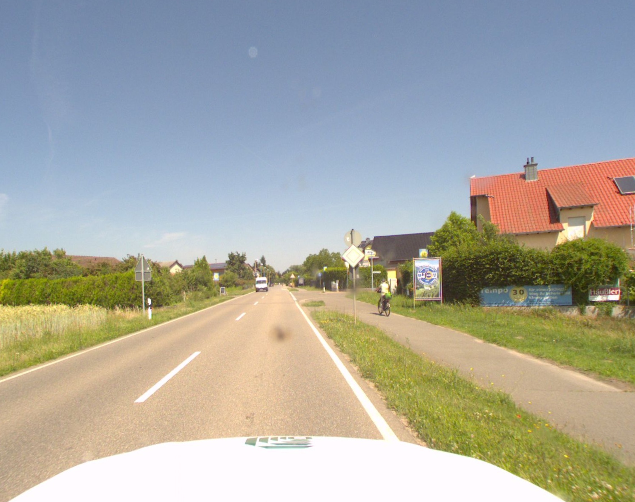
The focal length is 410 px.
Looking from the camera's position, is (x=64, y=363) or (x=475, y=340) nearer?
(x=64, y=363)

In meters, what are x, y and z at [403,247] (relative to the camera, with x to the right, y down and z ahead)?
(12.34, -0.25, 64.26)

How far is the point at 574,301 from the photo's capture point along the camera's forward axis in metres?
20.7

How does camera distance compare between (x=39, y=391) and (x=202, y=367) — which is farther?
(x=202, y=367)

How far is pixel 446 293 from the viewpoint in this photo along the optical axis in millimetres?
24468

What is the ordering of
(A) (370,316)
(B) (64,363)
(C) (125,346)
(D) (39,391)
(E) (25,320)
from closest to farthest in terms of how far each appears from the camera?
(D) (39,391)
(B) (64,363)
(C) (125,346)
(E) (25,320)
(A) (370,316)

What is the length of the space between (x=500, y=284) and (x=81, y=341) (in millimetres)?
18846

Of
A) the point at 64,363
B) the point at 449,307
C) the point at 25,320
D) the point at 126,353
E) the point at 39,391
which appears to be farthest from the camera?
the point at 449,307

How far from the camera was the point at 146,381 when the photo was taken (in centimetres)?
620

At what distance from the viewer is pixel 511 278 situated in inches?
827

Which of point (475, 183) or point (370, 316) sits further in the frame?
point (475, 183)

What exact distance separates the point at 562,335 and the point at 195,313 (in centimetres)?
1702

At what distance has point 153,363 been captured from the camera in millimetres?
7625

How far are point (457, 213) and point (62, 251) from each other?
3542cm

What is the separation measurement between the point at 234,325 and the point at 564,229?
23.9 m

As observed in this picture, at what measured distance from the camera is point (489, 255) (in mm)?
21373

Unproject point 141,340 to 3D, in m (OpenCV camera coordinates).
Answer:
(-5.21, 2.59, 11.43)

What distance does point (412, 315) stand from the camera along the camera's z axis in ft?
65.8

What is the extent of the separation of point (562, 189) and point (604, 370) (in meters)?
27.0

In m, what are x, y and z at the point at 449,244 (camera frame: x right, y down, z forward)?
(8.01, -0.29, 26.95)

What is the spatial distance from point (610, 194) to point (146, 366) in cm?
3318

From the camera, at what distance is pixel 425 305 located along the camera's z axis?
2333 cm

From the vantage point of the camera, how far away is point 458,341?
12.7 m
